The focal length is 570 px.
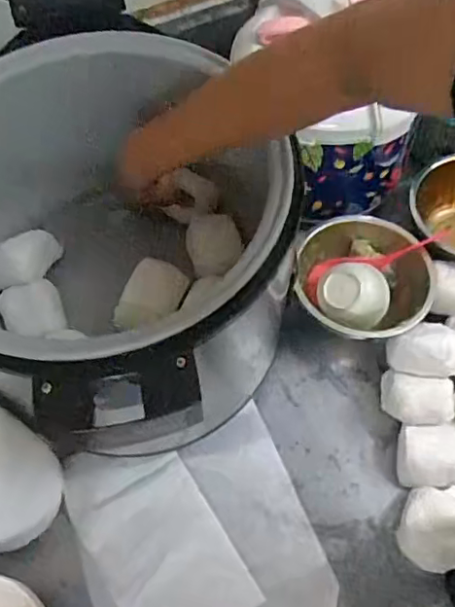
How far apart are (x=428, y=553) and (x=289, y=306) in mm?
308

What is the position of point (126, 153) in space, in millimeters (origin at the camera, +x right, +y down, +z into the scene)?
(-115, -171, 637)

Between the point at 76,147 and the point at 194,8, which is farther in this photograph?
the point at 194,8

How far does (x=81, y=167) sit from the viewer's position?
0.640 m

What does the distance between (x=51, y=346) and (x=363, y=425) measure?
43.5 centimetres

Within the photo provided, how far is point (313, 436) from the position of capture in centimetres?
70.9

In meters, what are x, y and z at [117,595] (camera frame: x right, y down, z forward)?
(-0.120, 0.314, 0.633)

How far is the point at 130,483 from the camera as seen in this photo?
2.238 ft

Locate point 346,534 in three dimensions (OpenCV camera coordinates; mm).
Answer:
(130, 253, 658)

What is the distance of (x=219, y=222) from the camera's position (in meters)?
0.690

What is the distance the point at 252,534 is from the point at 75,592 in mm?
201

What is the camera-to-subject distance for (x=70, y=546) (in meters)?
0.650

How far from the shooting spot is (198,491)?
0.681 meters

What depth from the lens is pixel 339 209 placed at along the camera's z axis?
2.585ft

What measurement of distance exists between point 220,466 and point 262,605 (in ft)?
0.485

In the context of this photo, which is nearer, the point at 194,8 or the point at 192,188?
the point at 192,188

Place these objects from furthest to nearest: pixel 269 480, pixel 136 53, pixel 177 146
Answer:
pixel 269 480 > pixel 177 146 > pixel 136 53

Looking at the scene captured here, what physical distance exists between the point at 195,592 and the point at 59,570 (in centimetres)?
15.0

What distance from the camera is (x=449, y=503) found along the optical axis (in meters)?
0.641

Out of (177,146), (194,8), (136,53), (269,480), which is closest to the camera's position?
(136,53)

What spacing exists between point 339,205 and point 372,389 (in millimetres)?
246

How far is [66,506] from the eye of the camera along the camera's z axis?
2.186 feet

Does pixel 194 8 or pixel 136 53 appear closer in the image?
pixel 136 53
